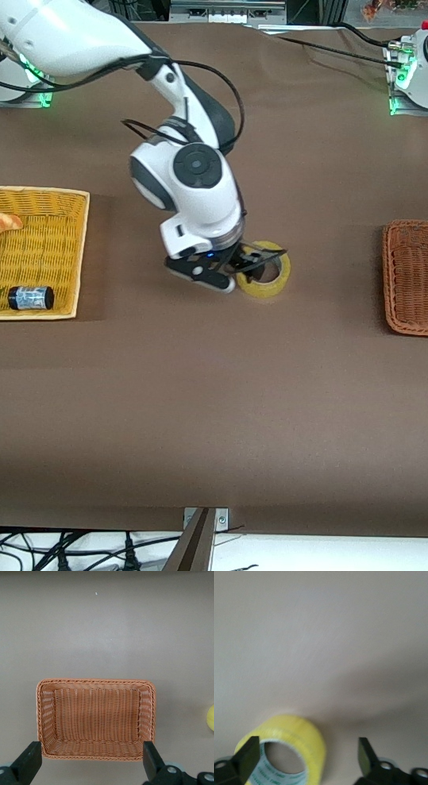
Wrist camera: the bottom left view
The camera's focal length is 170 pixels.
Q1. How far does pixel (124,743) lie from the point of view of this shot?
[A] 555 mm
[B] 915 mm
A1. A

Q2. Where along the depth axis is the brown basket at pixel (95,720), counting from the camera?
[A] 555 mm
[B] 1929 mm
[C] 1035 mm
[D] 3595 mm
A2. A

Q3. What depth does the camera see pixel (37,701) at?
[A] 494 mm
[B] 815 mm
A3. A

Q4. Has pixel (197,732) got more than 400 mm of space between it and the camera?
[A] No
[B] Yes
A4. B

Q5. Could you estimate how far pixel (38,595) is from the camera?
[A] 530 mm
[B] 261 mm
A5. A

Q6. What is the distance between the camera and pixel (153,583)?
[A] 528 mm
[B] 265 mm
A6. A

